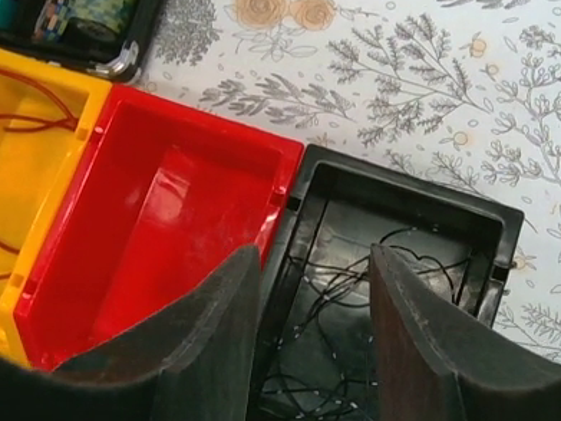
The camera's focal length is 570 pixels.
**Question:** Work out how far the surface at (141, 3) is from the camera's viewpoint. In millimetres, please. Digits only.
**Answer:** 391

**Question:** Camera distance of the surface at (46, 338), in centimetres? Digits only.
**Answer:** 33.7

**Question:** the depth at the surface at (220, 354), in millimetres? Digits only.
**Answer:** 87

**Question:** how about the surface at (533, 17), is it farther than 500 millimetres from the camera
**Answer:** no

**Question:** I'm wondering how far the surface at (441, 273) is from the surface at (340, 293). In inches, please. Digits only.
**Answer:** 2.6

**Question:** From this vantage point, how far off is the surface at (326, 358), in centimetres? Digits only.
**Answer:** 35.7

